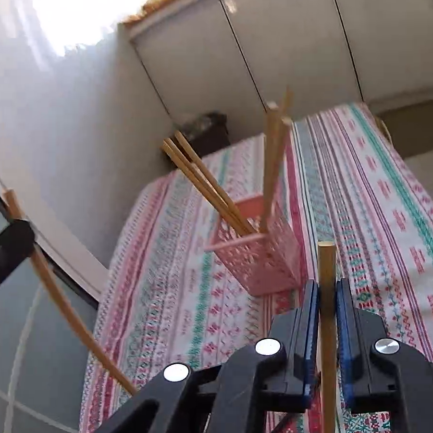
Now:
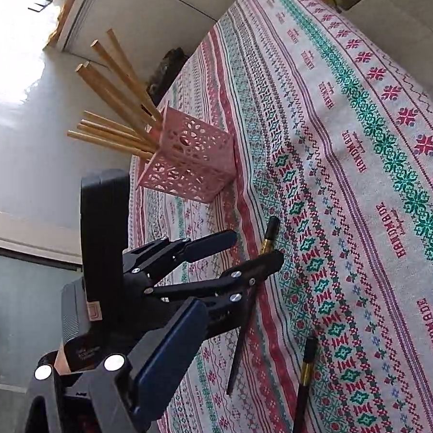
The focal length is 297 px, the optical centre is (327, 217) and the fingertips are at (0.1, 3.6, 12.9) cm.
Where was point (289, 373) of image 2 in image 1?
out of view
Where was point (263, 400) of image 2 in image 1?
out of view
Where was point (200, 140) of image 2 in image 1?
[286, 241]
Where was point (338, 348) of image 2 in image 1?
out of view
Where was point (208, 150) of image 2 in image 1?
[289, 254]
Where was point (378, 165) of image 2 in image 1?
out of view
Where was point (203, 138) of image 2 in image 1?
[287, 241]
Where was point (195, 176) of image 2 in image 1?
[265, 270]
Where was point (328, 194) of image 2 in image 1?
[406, 338]
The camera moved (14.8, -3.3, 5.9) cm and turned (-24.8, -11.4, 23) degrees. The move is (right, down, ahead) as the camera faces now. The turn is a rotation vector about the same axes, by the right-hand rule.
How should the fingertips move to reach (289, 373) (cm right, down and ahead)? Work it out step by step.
Same point in image 1: out of view, so can't triangulate
Depth ≈ 22.5 cm
Right of the camera ≈ -3.2 cm
Down from the camera ≈ 13.2 cm
From the fingertips = (right, down, depth) − fingertips = (-3.2, 13.2, 22.5) − (0.1, 3.6, 12.9) = (-3.3, 9.6, 9.6) cm
Between the fingers? no
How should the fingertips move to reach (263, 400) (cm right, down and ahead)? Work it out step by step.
Same point in image 1: out of view, so can't triangulate
Depth ≈ 23.8 cm
Right of the camera ≈ -6.1 cm
Down from the camera ≈ 17.4 cm
From the fingertips = (right, down, depth) − fingertips = (-6.1, 17.4, 23.8) − (0.1, 3.6, 12.9) = (-6.2, 13.8, 10.9) cm
Between the fingers? no
